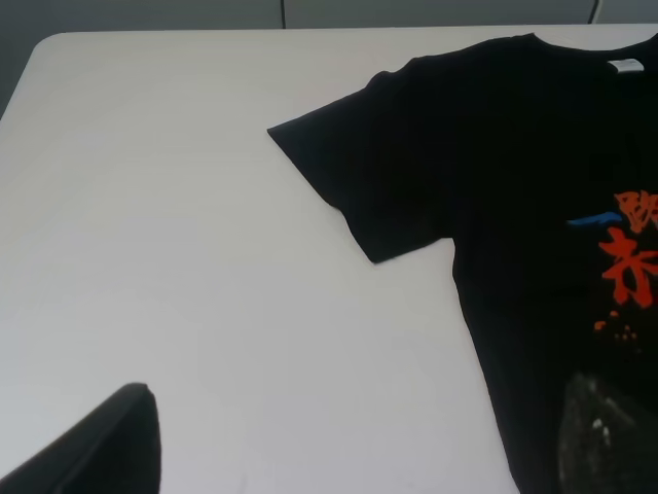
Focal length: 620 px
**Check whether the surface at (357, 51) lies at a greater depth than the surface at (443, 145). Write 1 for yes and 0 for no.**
1

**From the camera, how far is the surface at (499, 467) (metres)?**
0.381 m

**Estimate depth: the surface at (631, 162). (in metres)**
0.546 m

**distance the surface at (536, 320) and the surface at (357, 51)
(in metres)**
0.350 m

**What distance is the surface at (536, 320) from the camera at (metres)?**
0.447 m

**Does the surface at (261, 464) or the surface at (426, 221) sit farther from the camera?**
the surface at (426, 221)

